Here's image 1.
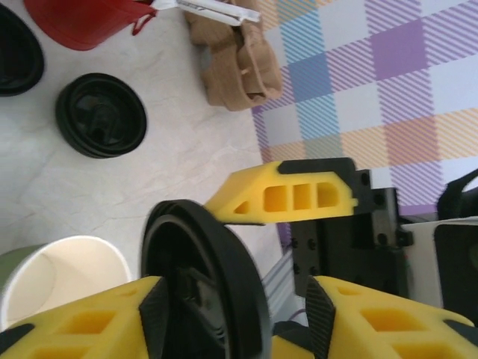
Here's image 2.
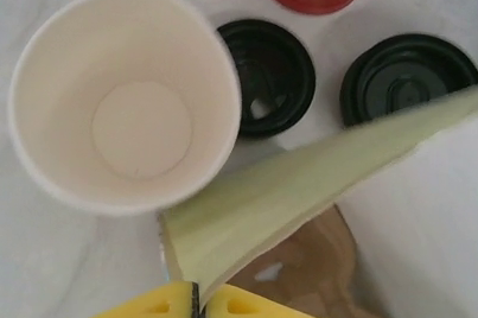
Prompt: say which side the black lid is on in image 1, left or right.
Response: left

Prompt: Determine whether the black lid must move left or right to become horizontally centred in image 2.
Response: left

